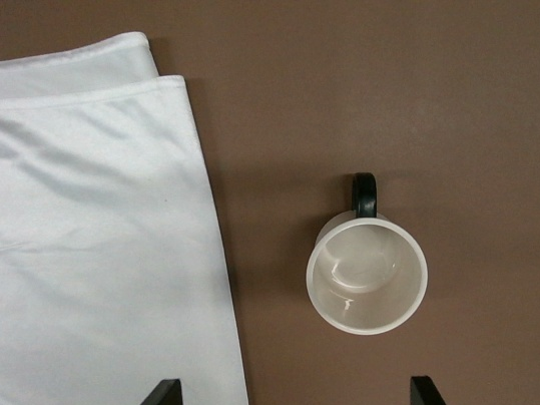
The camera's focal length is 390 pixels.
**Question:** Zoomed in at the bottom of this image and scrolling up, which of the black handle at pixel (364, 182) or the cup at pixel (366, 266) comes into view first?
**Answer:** The cup

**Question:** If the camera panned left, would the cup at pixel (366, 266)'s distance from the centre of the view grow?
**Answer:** Yes

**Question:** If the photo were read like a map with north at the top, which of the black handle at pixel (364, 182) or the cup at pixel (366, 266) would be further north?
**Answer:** The black handle

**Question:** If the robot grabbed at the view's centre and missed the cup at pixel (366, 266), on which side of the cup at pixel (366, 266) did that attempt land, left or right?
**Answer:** Left

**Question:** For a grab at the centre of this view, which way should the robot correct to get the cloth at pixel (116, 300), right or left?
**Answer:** Left

